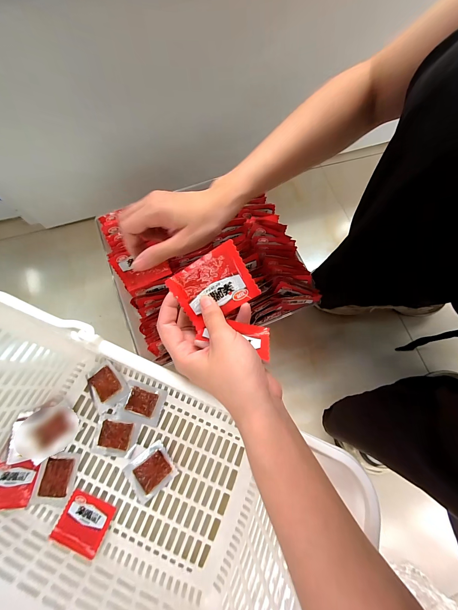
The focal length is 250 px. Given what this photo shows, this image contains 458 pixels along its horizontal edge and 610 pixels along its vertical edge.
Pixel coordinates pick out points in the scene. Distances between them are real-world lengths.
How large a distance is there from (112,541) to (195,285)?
1.337ft

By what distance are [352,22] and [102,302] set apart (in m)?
0.613

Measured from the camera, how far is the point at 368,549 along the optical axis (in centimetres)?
18.2

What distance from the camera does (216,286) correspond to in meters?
0.246

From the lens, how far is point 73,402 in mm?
422

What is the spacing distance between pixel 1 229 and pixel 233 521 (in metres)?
0.690

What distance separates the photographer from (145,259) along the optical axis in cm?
26.0

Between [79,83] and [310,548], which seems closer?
[310,548]

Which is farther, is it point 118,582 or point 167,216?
point 118,582

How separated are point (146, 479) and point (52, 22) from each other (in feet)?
1.961

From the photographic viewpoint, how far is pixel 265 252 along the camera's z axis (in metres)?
0.419

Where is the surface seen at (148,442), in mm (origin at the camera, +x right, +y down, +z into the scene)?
(-132, 221, 418)

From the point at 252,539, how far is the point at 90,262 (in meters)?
0.537

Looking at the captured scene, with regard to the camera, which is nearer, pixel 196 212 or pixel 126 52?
pixel 196 212

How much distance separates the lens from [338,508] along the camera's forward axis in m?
0.189

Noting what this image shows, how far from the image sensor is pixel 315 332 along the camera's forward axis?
49.8 cm

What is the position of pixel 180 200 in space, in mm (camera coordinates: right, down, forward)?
(-52, -114, 266)

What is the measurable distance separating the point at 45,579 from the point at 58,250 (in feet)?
1.649

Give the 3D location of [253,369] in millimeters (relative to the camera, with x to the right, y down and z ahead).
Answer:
(18, 47, 193)

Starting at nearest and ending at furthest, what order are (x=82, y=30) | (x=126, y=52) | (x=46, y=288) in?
(x=82, y=30)
(x=126, y=52)
(x=46, y=288)

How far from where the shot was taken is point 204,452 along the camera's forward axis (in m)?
0.420

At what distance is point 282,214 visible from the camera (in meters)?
0.586

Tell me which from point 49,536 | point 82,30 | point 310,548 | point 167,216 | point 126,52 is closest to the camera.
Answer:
point 310,548
